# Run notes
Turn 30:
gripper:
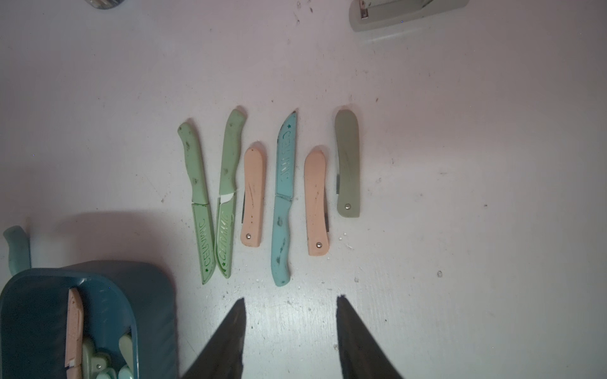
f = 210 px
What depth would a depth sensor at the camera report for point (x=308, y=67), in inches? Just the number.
9.2
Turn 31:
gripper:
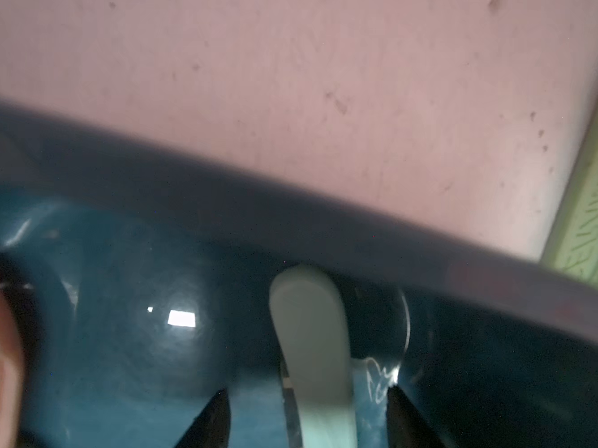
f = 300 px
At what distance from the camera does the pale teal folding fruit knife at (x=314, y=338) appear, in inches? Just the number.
3.5
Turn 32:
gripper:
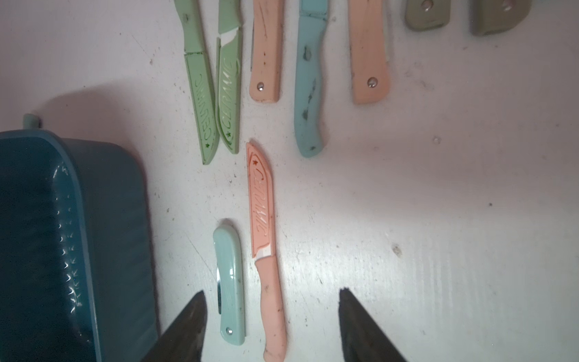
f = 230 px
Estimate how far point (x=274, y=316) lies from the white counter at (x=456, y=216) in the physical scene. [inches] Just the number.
5.9
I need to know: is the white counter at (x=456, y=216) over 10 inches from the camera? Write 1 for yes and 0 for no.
0
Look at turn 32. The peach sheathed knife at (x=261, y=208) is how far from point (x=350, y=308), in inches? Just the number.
4.4
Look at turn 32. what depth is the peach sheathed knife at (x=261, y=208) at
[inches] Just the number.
7.3
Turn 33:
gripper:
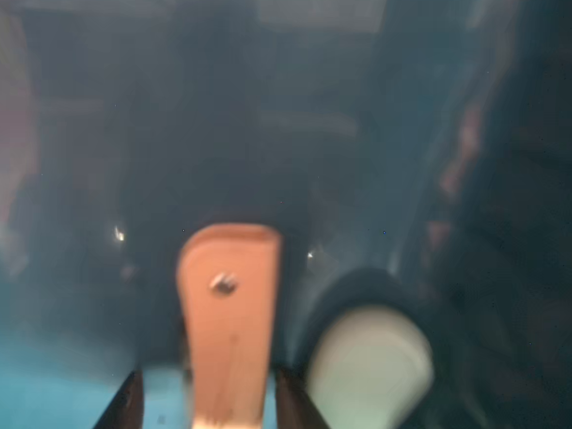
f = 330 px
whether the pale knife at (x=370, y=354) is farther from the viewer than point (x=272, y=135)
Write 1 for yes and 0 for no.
1
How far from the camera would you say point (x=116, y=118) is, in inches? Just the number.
2.3
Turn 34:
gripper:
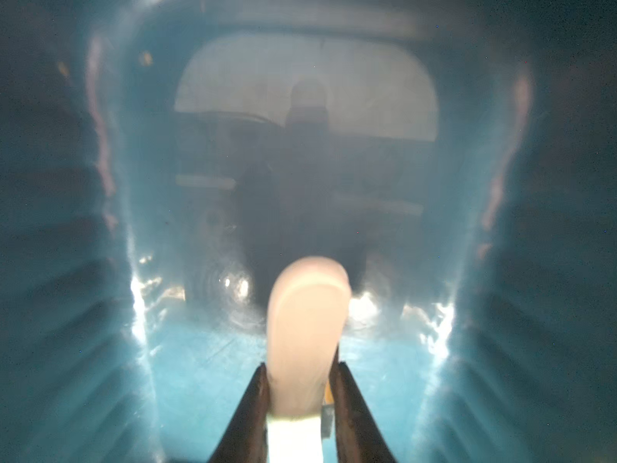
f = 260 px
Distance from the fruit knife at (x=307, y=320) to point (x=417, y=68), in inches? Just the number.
3.3
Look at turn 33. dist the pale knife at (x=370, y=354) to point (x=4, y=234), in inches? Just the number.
3.7
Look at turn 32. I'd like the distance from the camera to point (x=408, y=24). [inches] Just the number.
5.6
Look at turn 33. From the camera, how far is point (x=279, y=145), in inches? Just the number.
2.7
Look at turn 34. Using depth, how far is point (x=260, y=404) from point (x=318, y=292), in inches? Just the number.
1.3
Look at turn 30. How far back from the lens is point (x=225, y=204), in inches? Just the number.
9.4
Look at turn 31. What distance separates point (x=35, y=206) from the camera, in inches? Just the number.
3.5
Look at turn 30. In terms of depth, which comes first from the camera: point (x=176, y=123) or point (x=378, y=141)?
point (x=378, y=141)
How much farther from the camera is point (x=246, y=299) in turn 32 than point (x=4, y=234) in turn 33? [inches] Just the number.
5.6
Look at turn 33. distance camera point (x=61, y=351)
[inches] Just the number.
3.2
